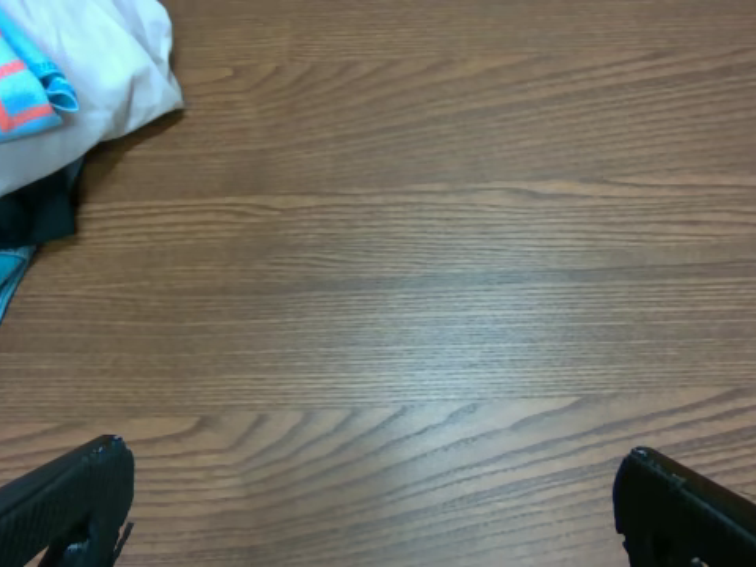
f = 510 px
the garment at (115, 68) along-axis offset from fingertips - 0.308 m
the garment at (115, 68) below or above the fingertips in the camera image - Above
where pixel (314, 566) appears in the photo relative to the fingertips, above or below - Below
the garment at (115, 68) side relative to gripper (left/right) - Left
